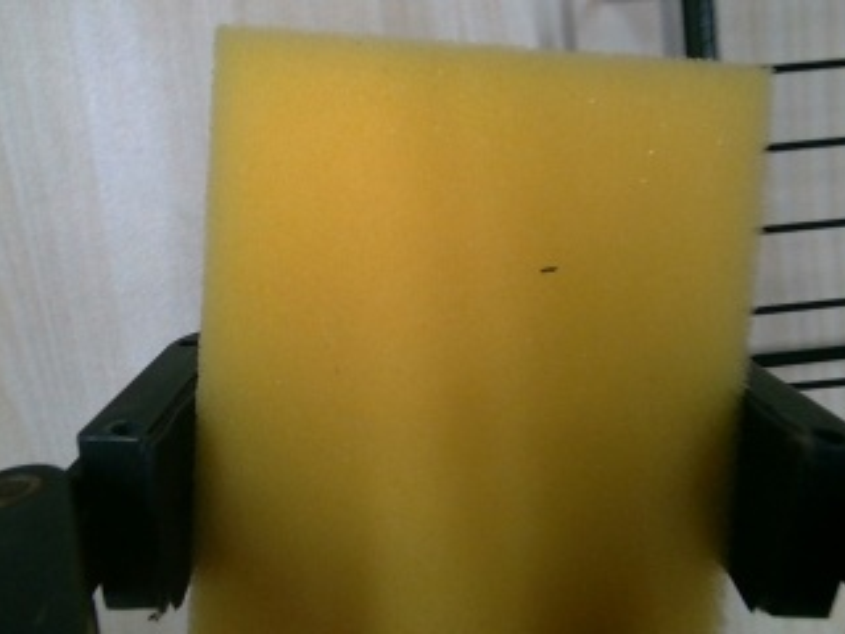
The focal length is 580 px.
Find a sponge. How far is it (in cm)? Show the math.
Pixel: (479, 344)
Edge pixels: (201, 330), (745, 358)
Size in the image = sqrt((745 - 201)^2 + (358 - 330)^2) = 545 px
Real size ≈ 6.2 cm
Distance from the camera = focal length * real size / size in the image = 580 * 6.2 / 545 = 6.6 cm
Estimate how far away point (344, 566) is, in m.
0.06
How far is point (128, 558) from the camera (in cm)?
6.2
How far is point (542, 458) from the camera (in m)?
0.06
